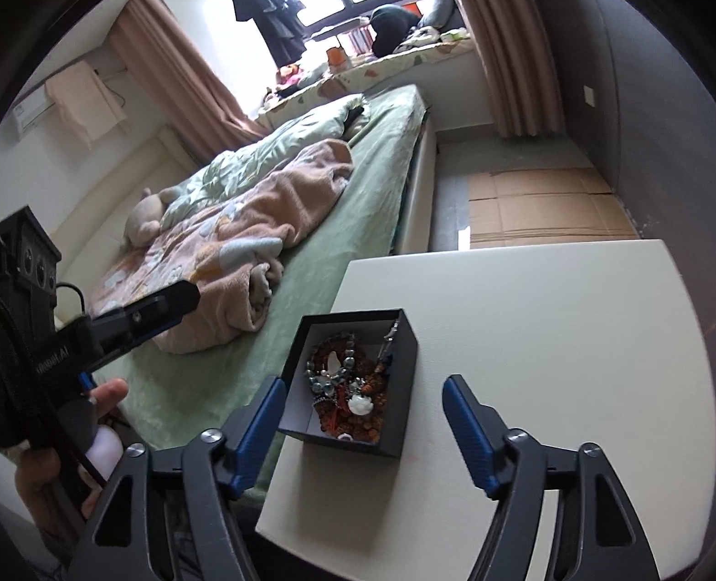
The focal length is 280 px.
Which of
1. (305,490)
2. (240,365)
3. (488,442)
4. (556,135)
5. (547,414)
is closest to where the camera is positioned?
(488,442)

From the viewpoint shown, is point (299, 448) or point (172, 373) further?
point (172, 373)

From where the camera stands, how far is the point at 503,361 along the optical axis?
0.725 ft

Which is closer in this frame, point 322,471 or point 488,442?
point 488,442

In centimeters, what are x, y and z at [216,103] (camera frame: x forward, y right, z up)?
(150.2, -101.8, 137.1)

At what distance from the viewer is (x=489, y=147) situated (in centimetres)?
133.8

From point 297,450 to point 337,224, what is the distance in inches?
14.75

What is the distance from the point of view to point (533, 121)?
1.106 metres

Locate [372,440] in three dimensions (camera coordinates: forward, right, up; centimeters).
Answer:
(21.0, 1.2, -12.5)

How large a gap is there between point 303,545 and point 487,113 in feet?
6.270

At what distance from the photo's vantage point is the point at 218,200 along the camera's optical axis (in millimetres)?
992

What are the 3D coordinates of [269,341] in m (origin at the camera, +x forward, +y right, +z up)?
(0.367, -0.122, -0.068)

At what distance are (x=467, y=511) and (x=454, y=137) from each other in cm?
183.0

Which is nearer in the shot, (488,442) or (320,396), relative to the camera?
(488,442)

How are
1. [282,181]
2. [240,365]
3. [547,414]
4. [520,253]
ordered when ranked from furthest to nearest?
[282,181] > [240,365] > [520,253] > [547,414]

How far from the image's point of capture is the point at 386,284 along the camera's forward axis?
0.344m

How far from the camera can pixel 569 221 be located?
80.1cm

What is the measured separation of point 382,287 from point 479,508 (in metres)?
0.263

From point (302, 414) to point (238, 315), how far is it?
19.2 cm

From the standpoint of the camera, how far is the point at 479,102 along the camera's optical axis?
1.267m

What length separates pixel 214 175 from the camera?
43.86 inches

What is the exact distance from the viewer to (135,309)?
104 mm

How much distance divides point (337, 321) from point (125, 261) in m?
1.655
